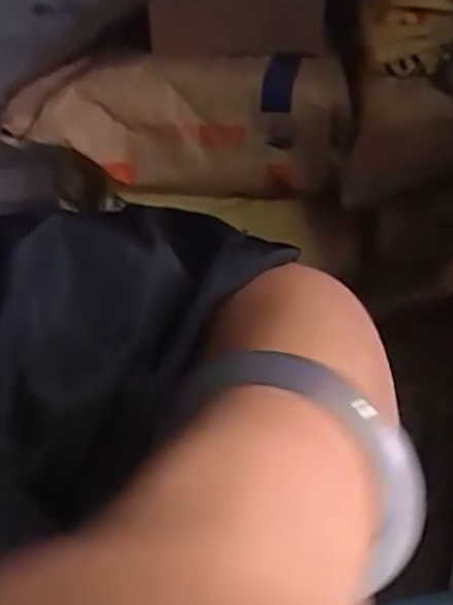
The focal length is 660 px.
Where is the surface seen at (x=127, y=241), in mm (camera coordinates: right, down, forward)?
(-37, -23, 247)

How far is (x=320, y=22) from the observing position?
100.8cm

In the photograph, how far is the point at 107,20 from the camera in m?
1.36

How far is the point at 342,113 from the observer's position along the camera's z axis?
92.5 centimetres

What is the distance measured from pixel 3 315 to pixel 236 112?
821 millimetres

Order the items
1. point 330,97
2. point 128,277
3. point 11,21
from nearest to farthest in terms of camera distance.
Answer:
point 128,277, point 330,97, point 11,21

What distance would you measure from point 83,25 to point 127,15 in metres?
0.15

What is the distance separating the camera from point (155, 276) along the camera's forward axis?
0.25 metres

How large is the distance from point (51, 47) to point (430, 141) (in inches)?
37.60

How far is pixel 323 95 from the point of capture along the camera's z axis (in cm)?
94.3

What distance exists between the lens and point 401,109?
3.263ft

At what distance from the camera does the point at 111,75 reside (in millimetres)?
1023

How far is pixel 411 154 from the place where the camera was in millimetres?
994

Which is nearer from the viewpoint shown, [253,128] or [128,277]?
[128,277]

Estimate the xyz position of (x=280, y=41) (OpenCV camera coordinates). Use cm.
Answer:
(8.4, -40.5, 103.9)

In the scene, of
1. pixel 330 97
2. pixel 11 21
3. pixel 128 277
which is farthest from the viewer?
pixel 11 21

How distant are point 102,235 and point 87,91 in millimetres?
844

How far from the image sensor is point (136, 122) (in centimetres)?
101.1

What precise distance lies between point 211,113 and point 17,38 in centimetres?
80.5

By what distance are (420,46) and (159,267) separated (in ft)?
2.99

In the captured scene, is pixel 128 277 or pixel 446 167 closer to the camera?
pixel 128 277

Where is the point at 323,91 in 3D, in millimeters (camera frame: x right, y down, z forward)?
(137, -299, 949)

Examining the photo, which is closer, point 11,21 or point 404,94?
point 404,94
